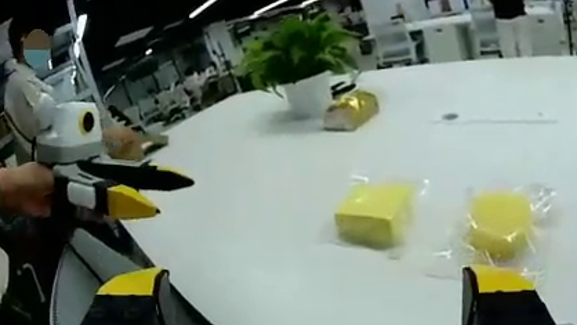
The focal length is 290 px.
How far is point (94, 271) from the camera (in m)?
0.255
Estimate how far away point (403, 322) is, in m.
0.232
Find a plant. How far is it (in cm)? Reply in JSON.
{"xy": [302, 60], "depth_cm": 83.4}
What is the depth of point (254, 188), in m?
0.597
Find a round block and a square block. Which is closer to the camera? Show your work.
Round block: pixel (500, 221), depth ≈ 25.4 cm
Square block: pixel (376, 212), depth ≈ 34.3 cm
Compare the depths: 25.4 < 34.3
Closer: round block
